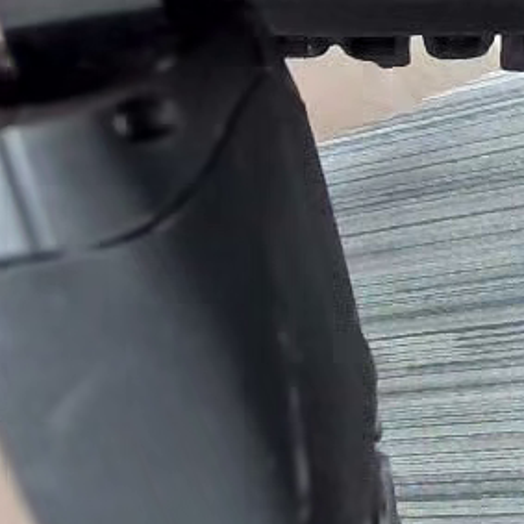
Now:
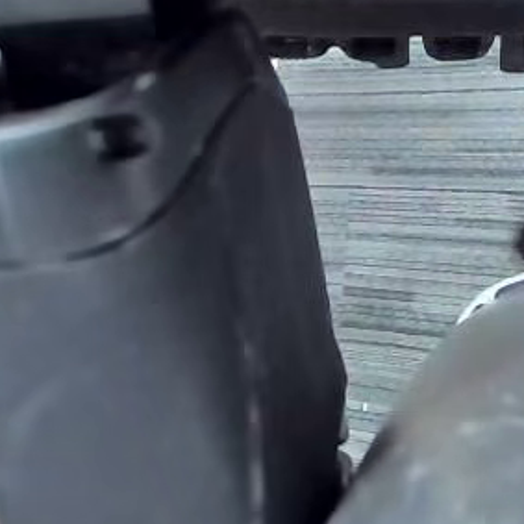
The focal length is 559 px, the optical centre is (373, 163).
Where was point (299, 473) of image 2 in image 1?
on the gripper
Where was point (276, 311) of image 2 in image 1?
on the gripper
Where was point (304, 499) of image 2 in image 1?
on the gripper
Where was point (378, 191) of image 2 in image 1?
hidden
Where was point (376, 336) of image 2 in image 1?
hidden
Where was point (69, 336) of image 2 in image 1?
moved
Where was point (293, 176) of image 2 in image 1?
on the gripper
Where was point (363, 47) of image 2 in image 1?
on the gripper
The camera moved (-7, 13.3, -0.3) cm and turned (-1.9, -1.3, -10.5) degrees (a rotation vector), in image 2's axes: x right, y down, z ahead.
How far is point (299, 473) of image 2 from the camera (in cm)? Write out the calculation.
In image 1: it moves with the camera, so can't triangulate
Depth by eye ≈ 6.5 cm
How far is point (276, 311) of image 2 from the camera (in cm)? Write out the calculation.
In image 1: it moves with the camera, so can't triangulate
Depth by eye ≈ 6.1 cm
